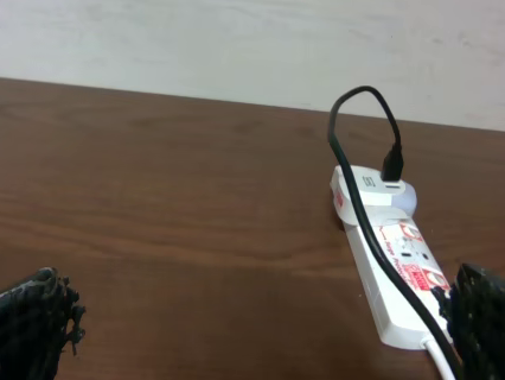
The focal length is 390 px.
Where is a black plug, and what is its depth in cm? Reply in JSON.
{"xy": [394, 159], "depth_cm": 34.9}
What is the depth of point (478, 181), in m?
0.461
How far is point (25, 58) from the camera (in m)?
0.562
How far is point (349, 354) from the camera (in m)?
0.260
